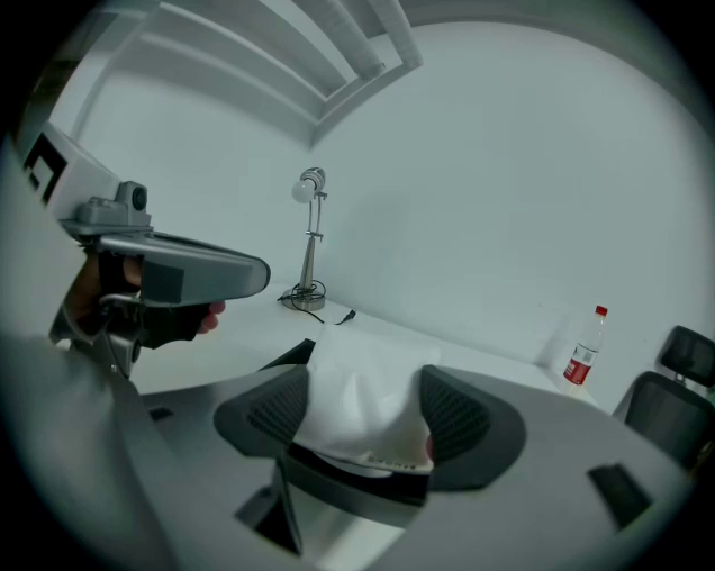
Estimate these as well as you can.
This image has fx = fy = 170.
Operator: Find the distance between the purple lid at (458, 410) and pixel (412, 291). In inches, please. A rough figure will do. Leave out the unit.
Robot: No purple lid in this image
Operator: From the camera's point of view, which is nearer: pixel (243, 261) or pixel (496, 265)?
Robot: pixel (243, 261)
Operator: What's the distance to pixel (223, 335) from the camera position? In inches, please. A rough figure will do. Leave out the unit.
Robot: 13
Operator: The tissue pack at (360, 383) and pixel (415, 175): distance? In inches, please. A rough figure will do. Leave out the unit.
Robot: 24
